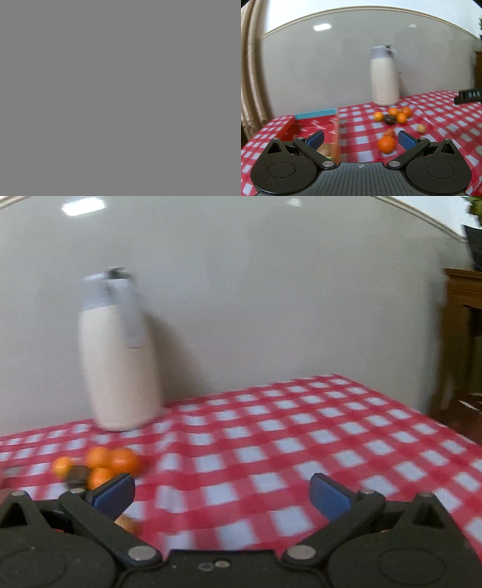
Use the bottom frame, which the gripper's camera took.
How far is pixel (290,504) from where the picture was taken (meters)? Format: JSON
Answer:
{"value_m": 0.25}
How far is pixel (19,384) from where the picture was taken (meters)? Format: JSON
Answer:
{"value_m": 0.44}
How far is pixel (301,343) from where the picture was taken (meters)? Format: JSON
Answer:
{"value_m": 0.63}
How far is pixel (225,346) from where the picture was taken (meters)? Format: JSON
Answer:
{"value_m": 0.57}
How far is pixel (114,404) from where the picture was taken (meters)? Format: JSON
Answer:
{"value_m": 0.40}
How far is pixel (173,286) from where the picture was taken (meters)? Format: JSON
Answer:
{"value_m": 0.50}
